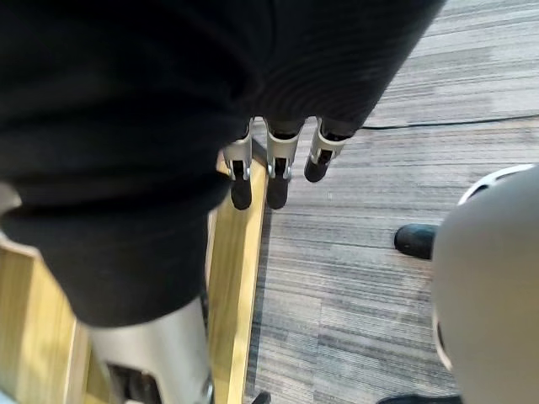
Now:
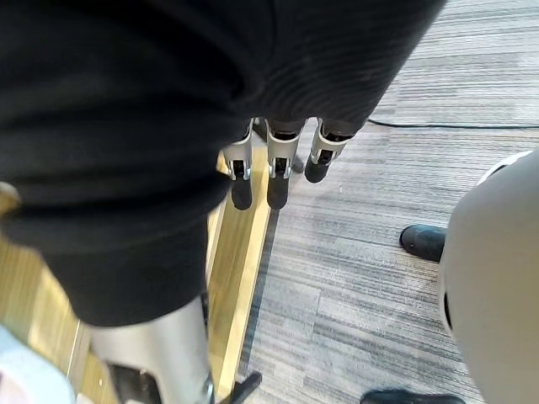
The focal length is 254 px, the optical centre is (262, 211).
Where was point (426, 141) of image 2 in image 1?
[409, 141]
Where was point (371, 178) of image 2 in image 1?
[360, 182]
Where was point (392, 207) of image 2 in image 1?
[383, 209]
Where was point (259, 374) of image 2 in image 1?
[268, 393]
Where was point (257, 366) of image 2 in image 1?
[264, 385]
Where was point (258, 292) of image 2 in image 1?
[257, 308]
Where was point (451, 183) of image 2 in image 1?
[438, 179]
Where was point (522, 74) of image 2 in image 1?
[495, 68]
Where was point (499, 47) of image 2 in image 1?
[470, 43]
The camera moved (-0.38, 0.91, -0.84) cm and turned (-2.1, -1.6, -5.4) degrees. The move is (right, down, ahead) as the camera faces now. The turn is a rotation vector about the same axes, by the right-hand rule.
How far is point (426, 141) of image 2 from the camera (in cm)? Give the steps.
In image 1: (409, 141)
Lens distortion: small
Without the rotation = (409, 141) rotated by (2.1, 1.6, 5.4) degrees = (427, 145)
Disparity in y = 145 - 141 = 4 px, too small to triangulate
Depth: about 52.2 cm
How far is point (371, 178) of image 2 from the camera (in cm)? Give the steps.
In image 1: (360, 182)
Lens distortion: small
Without the rotation = (360, 182) rotated by (2.1, 1.6, 5.4) degrees = (371, 182)
Disparity in y = 182 - 178 = 4 px, too small to triangulate
Depth: about 55.9 cm
